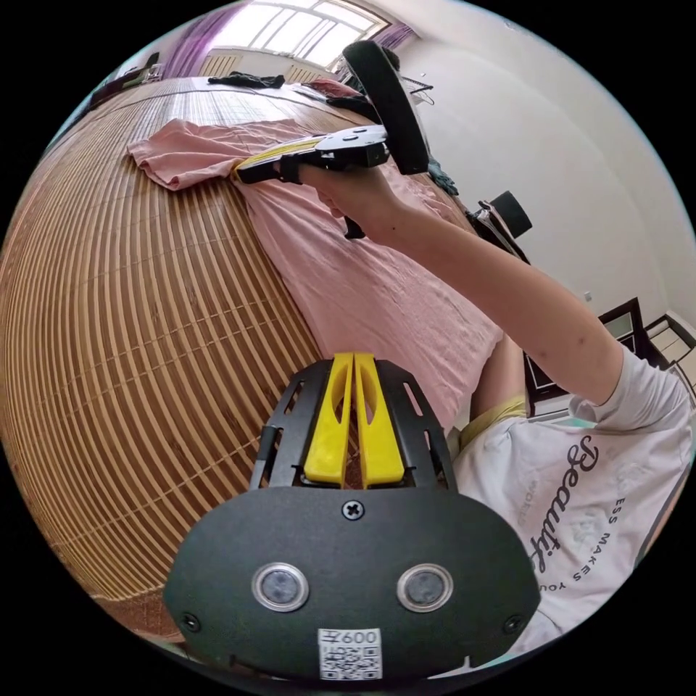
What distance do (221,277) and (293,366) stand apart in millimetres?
134

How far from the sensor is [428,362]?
1.084ft

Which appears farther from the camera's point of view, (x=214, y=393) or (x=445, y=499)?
(x=214, y=393)

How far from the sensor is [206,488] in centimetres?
13.6

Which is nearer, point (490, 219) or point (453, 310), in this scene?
point (453, 310)

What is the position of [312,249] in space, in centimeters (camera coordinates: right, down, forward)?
(-5.5, -14.8, 26.5)

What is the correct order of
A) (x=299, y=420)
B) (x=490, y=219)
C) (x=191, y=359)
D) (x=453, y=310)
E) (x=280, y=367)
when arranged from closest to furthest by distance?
1. (x=299, y=420)
2. (x=191, y=359)
3. (x=280, y=367)
4. (x=453, y=310)
5. (x=490, y=219)

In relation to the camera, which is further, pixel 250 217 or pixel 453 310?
pixel 453 310

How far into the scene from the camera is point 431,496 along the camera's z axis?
49 mm

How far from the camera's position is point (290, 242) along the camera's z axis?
0.25 m

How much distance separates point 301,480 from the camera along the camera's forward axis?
0.06 metres

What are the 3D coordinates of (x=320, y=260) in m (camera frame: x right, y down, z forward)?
(-0.044, -0.132, 0.269)

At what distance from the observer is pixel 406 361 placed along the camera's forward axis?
30.3cm

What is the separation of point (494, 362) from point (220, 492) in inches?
34.40

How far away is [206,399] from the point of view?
16.3 cm

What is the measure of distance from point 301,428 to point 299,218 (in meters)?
0.31

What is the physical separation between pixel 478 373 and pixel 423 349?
21.4cm

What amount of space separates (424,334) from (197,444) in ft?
1.16

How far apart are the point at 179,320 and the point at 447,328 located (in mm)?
438

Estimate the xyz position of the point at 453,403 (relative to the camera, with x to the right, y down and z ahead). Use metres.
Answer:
(0.185, 0.088, 0.343)

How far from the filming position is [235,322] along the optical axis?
0.20 metres

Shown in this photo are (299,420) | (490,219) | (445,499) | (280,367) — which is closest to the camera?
(445,499)

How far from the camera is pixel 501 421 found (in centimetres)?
57.3
